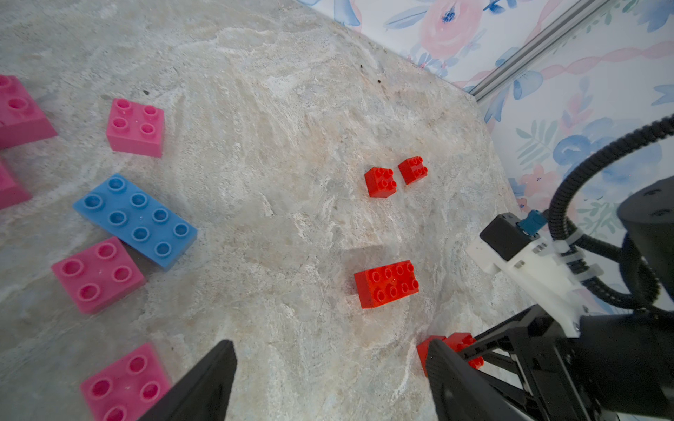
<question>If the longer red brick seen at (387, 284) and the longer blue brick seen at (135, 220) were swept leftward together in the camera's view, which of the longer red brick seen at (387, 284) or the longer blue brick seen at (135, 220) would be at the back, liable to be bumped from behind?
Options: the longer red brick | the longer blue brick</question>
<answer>the longer red brick</answer>
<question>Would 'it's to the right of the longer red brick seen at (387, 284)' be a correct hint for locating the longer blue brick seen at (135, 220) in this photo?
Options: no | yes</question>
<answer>no</answer>
